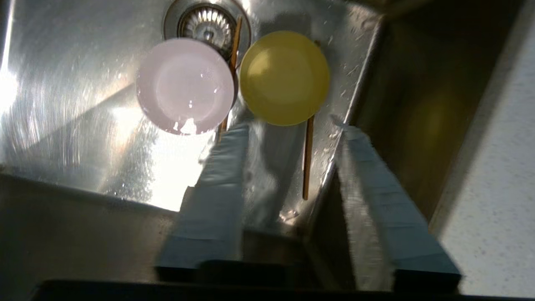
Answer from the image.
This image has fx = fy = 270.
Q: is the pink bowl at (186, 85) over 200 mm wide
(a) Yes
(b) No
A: b
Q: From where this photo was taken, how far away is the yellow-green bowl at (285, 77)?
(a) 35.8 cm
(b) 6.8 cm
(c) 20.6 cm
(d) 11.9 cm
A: a
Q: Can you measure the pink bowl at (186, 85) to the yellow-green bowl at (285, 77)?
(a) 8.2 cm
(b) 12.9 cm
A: b
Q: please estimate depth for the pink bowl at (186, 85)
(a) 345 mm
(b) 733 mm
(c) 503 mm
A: a
